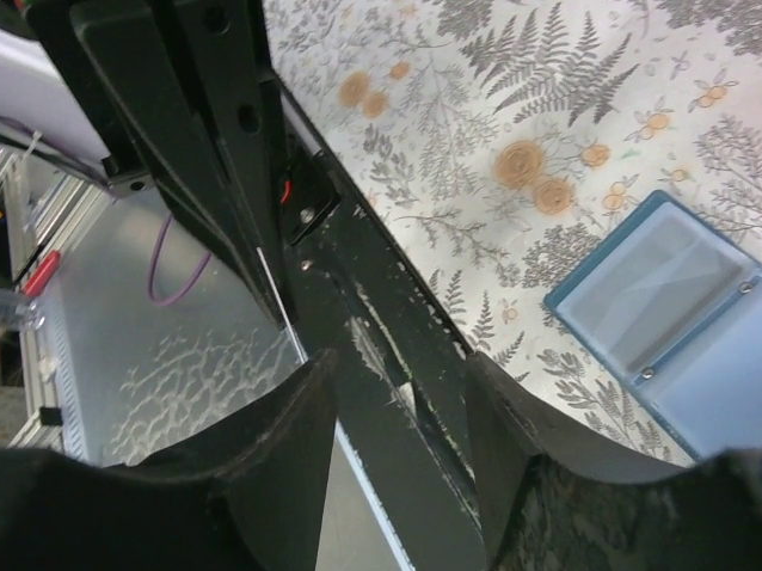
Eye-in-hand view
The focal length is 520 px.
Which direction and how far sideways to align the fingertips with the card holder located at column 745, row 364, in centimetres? 18.2 cm to the right.
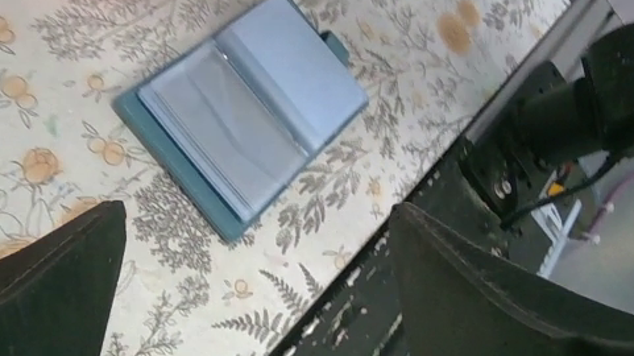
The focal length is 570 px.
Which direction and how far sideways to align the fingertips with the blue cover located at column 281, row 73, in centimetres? 1.1 cm to the right.
